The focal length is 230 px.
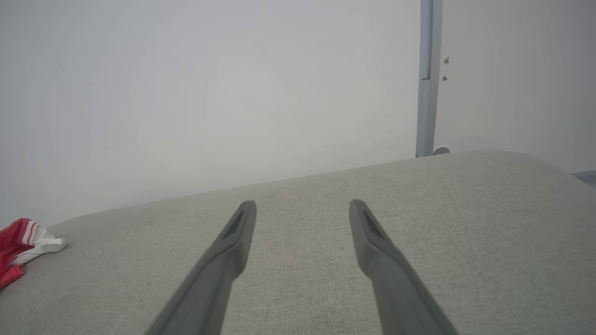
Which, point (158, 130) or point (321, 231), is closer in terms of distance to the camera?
point (321, 231)

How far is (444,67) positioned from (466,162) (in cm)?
23.6

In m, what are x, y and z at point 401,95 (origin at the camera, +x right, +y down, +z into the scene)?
(0.221, -0.149, 0.481)

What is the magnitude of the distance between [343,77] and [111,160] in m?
0.613

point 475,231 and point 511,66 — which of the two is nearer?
point 475,231

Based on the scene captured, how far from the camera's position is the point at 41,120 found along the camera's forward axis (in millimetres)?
527

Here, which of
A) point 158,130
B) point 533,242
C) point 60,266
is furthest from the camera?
point 158,130

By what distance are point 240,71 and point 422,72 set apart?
14.90 inches

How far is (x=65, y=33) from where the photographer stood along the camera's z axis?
0.440m

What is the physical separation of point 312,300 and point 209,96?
1.459 feet

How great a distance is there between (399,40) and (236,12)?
12.43 inches

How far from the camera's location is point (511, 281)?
190 millimetres

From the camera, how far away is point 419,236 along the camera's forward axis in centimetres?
25.7

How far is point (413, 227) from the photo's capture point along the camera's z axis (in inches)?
10.60

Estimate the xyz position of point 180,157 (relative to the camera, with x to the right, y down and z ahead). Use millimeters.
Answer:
(-290, -20, 569)

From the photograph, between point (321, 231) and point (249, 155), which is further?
point (249, 155)

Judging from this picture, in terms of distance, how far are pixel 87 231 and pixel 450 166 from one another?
717 millimetres

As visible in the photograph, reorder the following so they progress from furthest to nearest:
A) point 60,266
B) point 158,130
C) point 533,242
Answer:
point 158,130
point 60,266
point 533,242

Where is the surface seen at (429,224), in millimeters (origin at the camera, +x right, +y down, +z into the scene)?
(156, 70, 267)

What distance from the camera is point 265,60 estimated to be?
46.1 cm

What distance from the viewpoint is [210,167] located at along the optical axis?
1.888 feet

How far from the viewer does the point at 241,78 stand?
1.569 feet

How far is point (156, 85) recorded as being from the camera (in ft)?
1.607
